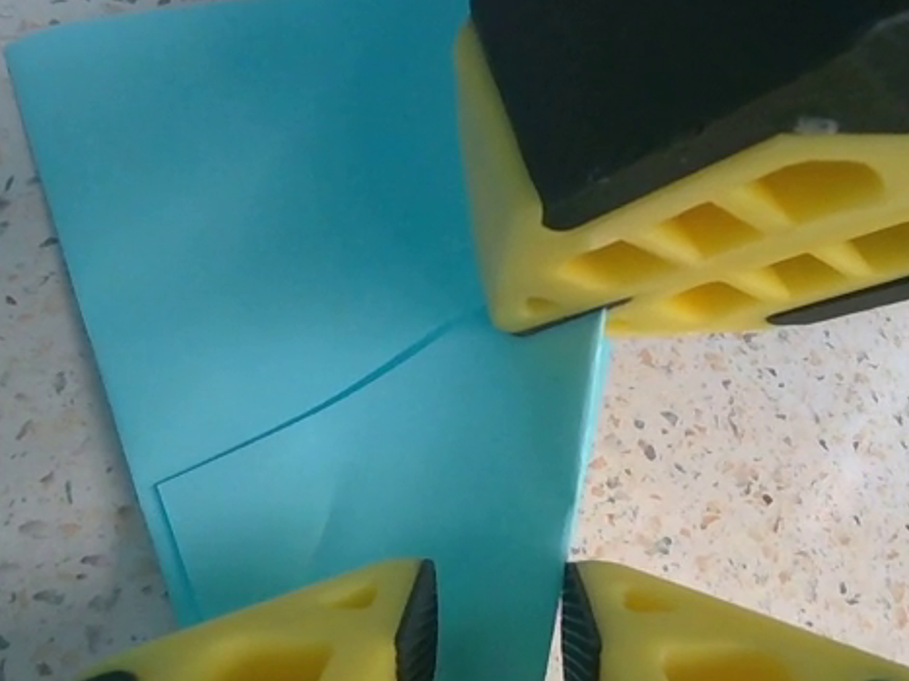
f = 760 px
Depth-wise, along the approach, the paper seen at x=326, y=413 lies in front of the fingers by four centimetres.
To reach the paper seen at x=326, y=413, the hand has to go left.
